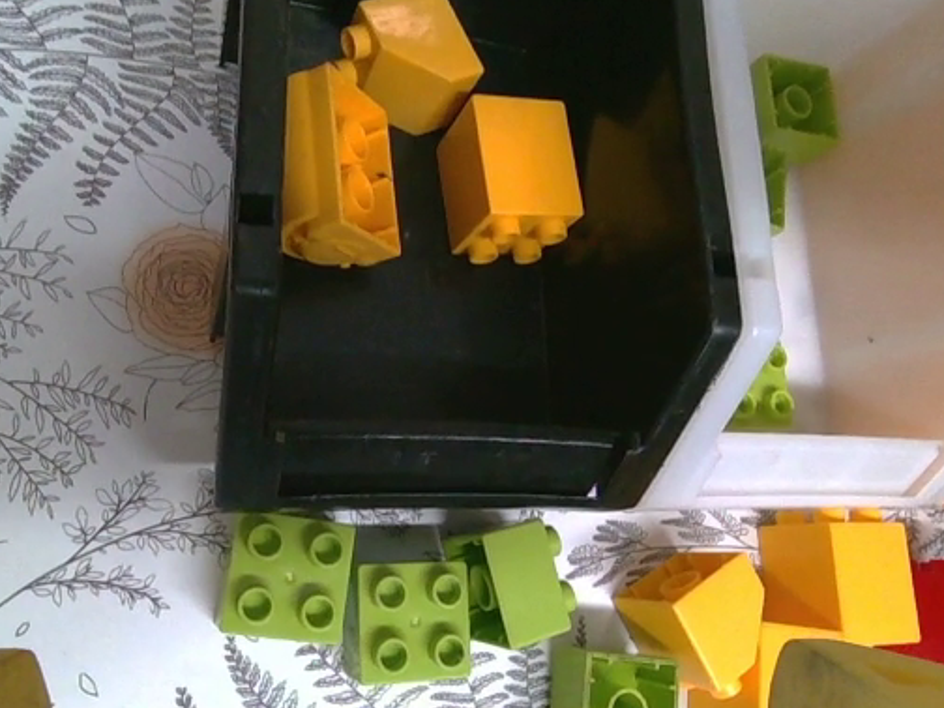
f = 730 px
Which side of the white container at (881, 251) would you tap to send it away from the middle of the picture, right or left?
left
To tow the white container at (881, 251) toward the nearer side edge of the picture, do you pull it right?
yes
